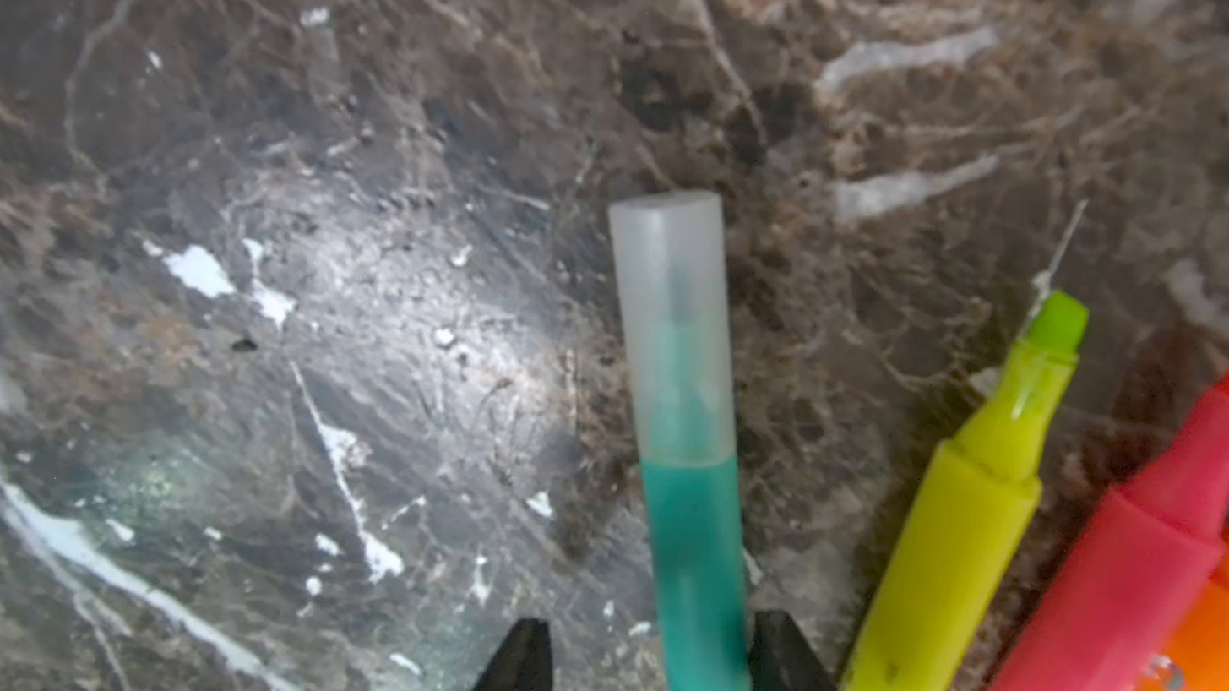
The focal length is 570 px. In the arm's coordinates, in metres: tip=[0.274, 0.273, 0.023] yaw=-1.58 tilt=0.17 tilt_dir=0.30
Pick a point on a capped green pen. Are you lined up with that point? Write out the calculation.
Capped green pen: at (696, 540)
Spot straight below the gripper: (652, 643)
Offset right in the picture ≈ 0.007 m
Offset up in the picture ≈ 0.021 m
Picture right, in the arm's axes = (cos(yaw), sin(yaw)) = (cos(-1.58), sin(-1.58)) = (-0.009, -1.000)
Picture up, in the arm's axes = (-sin(yaw), cos(yaw)) = (1.000, -0.009)
Move = offset right × picture right + offset up × picture up = 0.007 × (-0.009, -1.000) + 0.021 × (1.000, -0.009) = (0.021, -0.007) m
Target = tip + move = (0.274, 0.273) + (0.021, -0.007) = (0.295, 0.266) m
Distance to move = √(0.021² + (-0.007)²) = 0.022 m
Lined up (within 0.02 m)? 0.022 ≥ 0.02, so no
